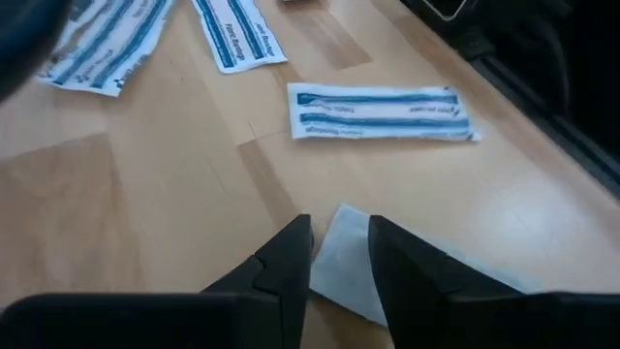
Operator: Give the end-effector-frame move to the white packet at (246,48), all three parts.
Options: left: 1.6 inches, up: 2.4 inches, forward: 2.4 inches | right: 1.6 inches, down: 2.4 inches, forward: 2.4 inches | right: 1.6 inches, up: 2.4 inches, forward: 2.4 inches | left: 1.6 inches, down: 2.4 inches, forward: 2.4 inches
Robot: left: 1.6 inches, up: 2.4 inches, forward: 2.4 inches
